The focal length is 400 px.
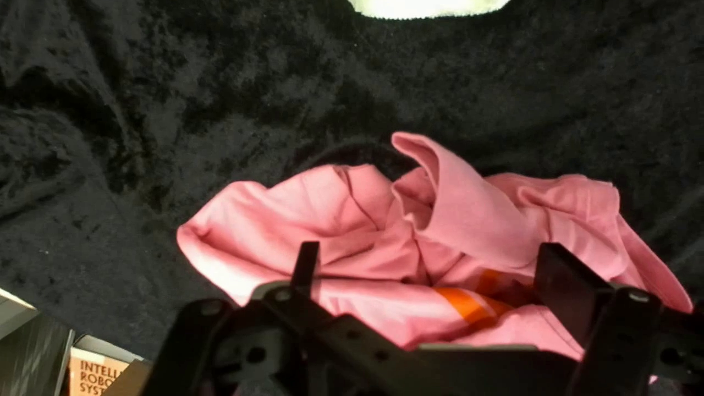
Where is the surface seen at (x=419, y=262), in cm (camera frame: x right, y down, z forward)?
(3.3, 3.1, 20.3)

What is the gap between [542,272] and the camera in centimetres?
15.5

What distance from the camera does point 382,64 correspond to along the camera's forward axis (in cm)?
20.3

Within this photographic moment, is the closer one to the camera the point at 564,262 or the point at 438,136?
the point at 564,262

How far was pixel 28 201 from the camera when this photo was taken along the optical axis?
0.26m

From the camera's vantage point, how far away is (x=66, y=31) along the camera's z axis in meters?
0.22

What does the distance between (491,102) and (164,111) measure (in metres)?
0.18

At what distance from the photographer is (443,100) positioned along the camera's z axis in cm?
20.4

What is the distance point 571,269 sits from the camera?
0.442 ft

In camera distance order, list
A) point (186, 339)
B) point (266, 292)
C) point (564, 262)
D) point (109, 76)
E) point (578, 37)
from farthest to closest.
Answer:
1. point (109, 76)
2. point (578, 37)
3. point (564, 262)
4. point (266, 292)
5. point (186, 339)

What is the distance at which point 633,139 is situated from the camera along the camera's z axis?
196 mm

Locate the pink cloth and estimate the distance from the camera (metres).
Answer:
(341, 226), 0.215 metres

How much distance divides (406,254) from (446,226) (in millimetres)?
34

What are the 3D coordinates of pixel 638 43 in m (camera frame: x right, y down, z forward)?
(0.130, -0.072, 0.185)

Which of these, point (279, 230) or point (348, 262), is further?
point (279, 230)

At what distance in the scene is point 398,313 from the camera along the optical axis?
7.45 inches

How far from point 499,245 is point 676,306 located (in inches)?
3.49

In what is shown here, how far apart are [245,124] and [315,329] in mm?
157
